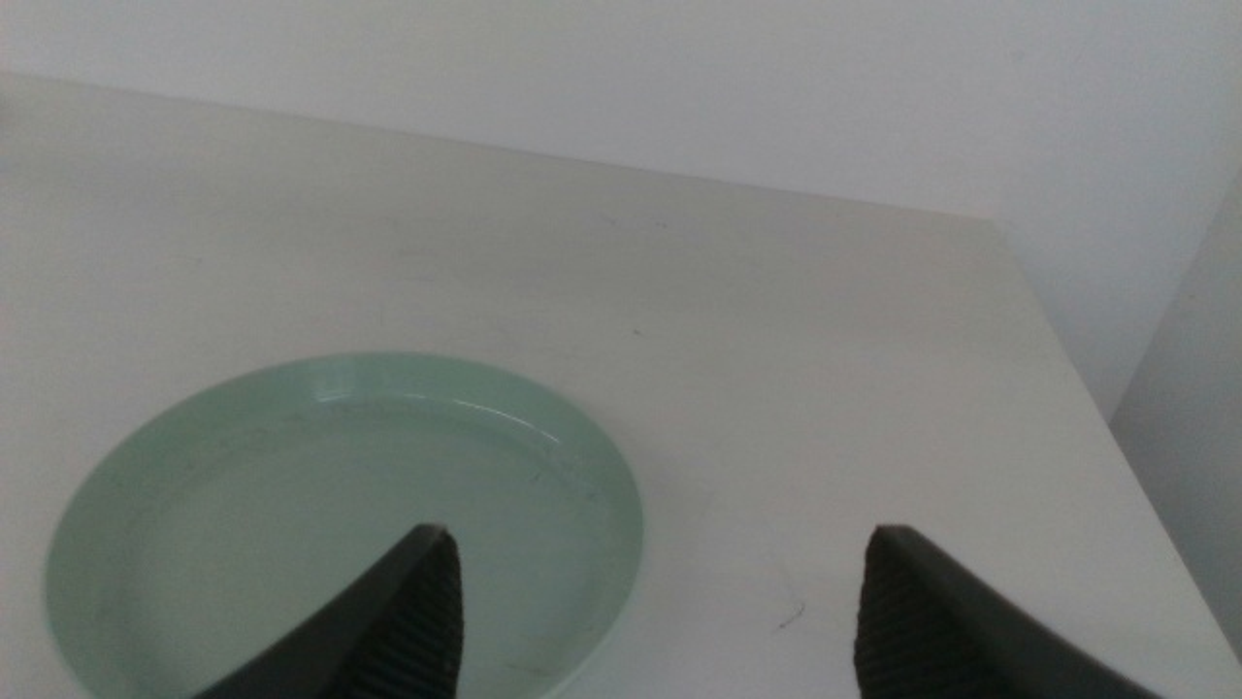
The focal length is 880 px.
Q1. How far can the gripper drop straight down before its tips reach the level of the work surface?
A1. ~15.1 centimetres

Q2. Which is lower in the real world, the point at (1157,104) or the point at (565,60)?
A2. The point at (565,60)

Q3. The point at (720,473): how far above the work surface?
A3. ~0.0 centimetres

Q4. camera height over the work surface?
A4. ~24.1 centimetres

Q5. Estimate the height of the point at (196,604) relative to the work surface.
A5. ~0.0 centimetres

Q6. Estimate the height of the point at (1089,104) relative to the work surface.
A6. ~8.9 centimetres

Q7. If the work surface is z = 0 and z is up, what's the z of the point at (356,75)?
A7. ~3.4 centimetres

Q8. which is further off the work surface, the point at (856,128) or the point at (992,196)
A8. The point at (856,128)

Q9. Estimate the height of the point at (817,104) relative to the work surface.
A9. ~6.3 centimetres

